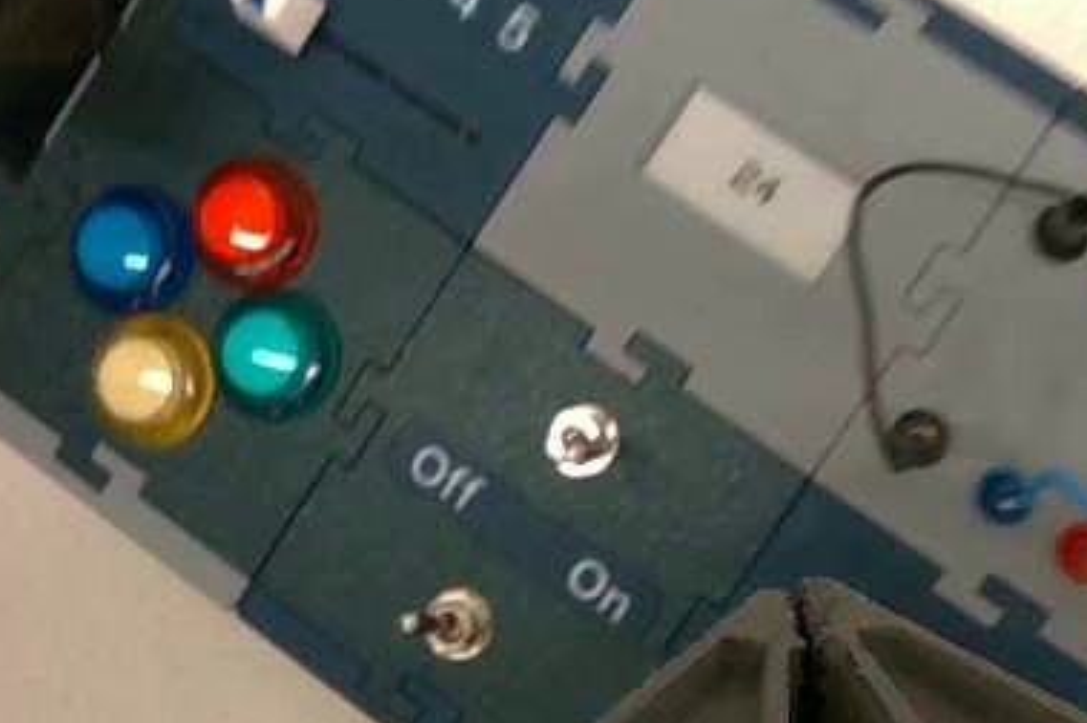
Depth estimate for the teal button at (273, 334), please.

Around 29 cm

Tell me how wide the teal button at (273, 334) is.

Around 3 cm

